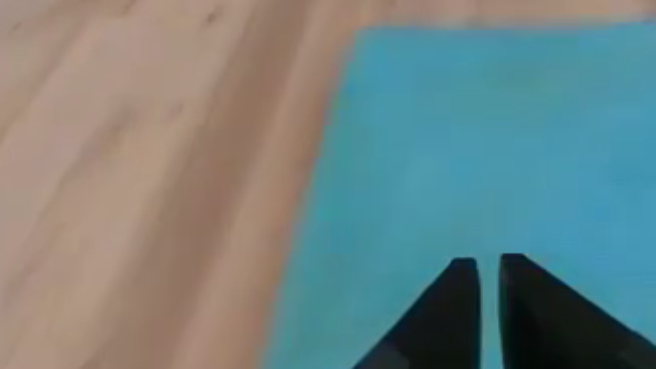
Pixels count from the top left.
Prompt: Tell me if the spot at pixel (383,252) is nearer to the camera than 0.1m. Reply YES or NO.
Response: NO

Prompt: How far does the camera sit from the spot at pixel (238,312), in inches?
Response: Around 9.4in.

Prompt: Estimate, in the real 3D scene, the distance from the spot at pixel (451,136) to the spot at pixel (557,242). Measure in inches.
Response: approx 2.7in

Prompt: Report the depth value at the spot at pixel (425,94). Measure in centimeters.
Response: It's about 29.6cm away.

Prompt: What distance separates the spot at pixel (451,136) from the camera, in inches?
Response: 10.9in.

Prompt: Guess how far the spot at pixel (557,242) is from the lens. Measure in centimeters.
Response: 23.1cm, roughly.

